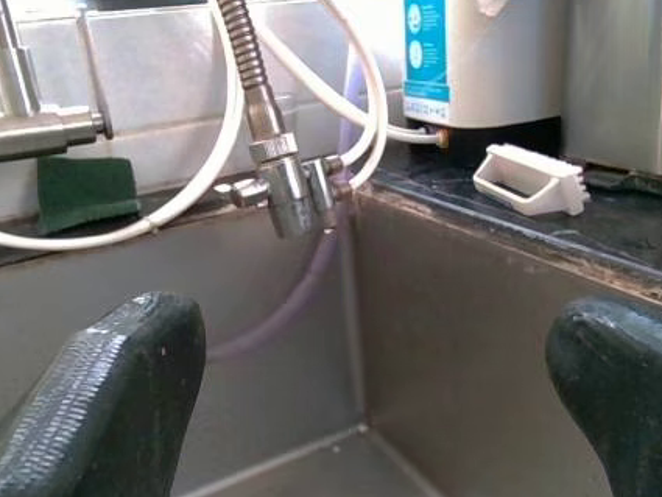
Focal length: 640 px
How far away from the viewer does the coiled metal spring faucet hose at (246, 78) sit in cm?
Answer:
30.5 centimeters
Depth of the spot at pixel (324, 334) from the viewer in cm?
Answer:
48.1 centimeters
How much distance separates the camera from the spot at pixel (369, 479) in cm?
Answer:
46.7 centimeters
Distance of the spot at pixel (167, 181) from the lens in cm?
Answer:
45.3 centimeters
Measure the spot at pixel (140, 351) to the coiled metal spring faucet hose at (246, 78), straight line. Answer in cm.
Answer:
24.7 centimeters
